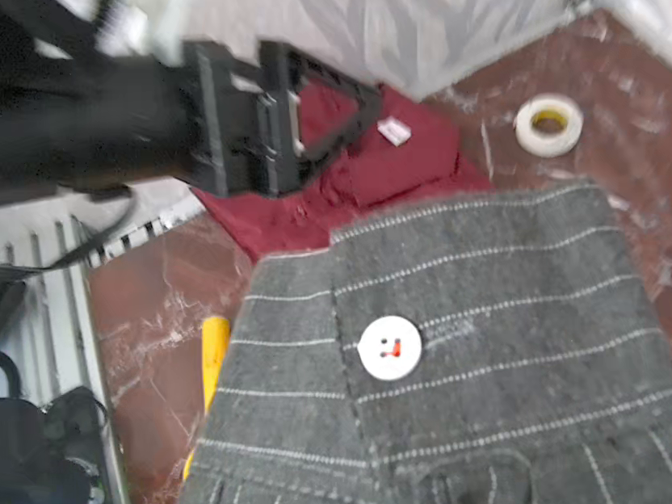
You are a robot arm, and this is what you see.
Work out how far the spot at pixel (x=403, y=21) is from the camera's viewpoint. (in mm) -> 686
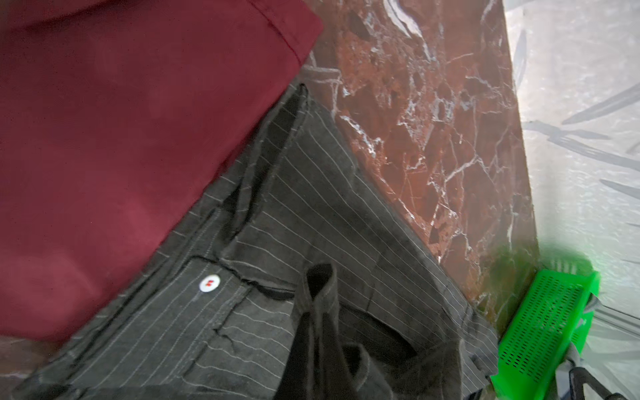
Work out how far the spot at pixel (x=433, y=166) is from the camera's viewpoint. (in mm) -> 283
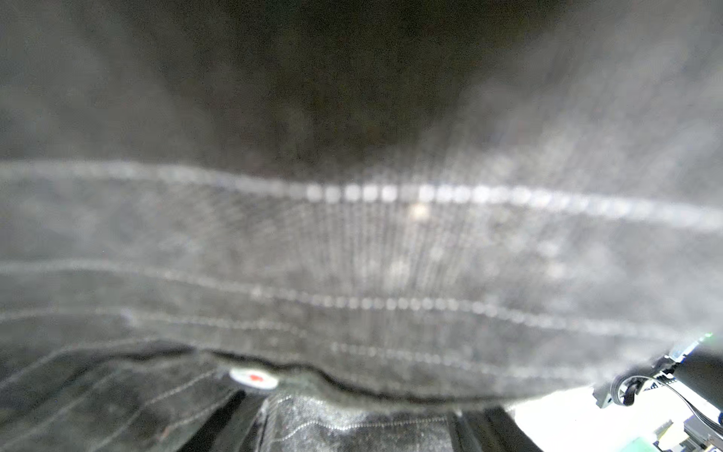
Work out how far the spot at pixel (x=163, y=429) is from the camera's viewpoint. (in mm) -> 85
